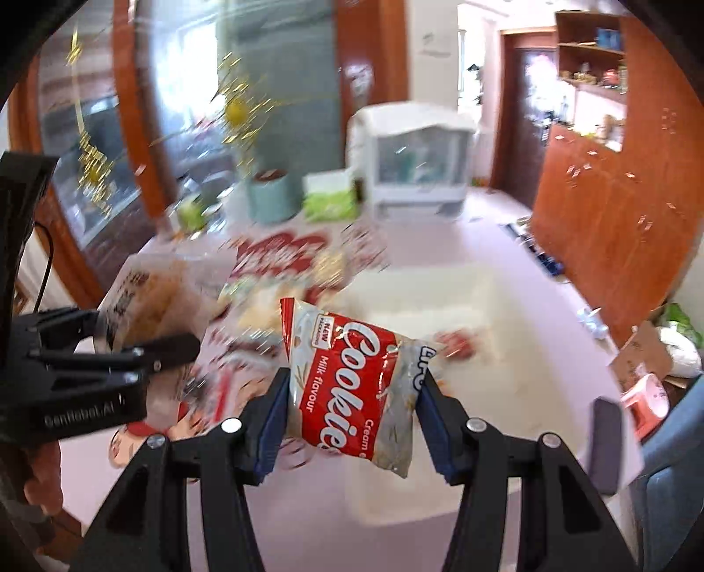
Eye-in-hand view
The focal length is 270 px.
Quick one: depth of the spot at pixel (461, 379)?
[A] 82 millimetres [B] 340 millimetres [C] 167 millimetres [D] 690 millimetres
[B]
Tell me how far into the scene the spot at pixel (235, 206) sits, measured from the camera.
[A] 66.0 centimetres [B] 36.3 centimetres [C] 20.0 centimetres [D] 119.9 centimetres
[A]
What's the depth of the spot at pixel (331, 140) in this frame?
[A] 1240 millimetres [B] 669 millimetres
[B]
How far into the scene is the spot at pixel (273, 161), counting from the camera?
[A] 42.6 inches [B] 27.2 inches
[B]
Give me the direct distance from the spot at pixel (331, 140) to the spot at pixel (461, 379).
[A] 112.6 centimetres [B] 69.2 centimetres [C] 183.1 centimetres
[B]
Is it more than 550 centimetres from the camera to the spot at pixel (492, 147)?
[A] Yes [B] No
[B]
